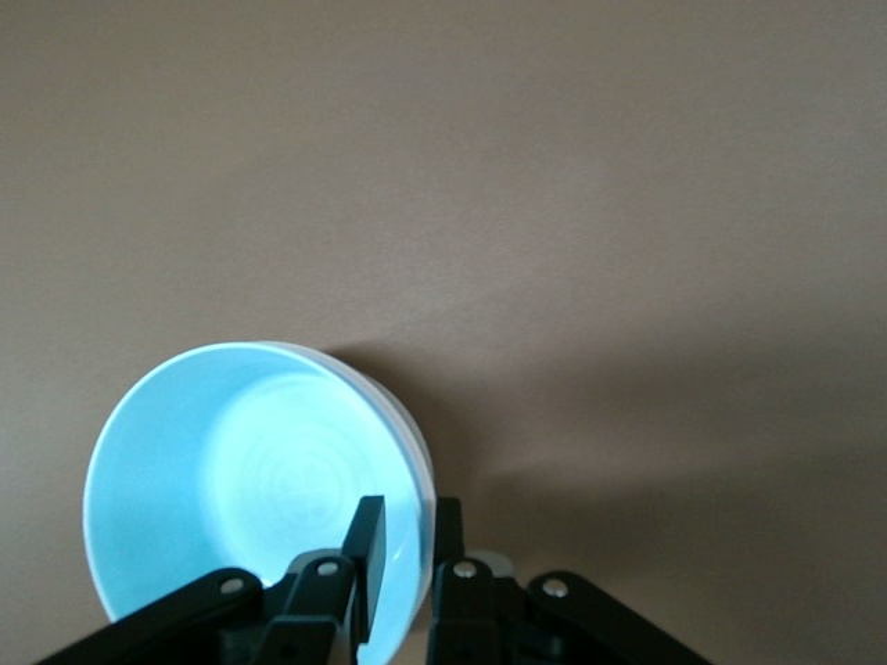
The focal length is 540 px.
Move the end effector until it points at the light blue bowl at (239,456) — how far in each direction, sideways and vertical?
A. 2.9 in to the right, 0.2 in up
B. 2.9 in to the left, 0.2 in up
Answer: B
